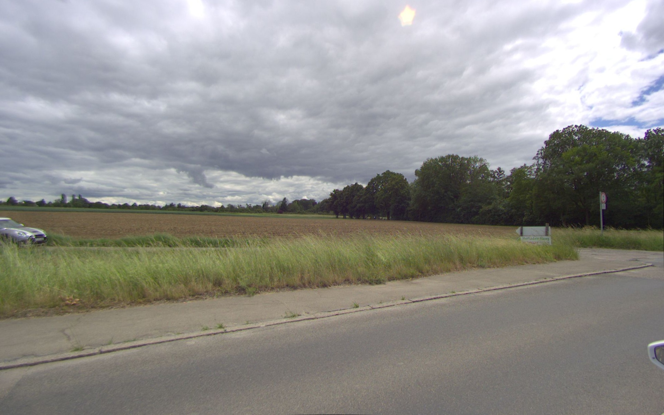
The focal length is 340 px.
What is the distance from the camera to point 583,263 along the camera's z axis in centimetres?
1070

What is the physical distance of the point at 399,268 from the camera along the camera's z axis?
27.6ft

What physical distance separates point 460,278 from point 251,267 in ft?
15.8

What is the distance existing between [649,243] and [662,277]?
13.2m

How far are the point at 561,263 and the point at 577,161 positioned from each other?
8413cm

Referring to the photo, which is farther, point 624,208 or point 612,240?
point 624,208

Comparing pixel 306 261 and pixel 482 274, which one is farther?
pixel 482 274

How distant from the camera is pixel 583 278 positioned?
8.52 meters

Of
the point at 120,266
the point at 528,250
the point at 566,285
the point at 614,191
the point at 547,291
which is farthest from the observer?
the point at 614,191

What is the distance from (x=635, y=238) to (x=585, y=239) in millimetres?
2670

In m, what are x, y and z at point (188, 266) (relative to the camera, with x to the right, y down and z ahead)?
(-2.80, 1.04, 6.54)

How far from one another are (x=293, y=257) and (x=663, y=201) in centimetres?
9634

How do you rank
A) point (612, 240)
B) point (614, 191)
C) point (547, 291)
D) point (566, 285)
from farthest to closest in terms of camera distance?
point (614, 191)
point (612, 240)
point (566, 285)
point (547, 291)

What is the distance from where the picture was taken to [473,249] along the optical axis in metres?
10.5

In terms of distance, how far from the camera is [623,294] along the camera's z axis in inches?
258

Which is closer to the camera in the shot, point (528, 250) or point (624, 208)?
point (528, 250)

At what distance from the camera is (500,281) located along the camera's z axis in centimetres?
781

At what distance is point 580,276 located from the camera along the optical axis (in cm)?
860

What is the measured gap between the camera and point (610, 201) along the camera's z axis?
7233 centimetres

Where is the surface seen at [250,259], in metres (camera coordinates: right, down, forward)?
(-1.79, 1.02, 7.27)

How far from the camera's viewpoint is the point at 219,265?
6697mm

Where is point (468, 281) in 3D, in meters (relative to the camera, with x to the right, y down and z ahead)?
(3.02, 1.55, 7.69)

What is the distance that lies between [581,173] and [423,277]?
8854cm
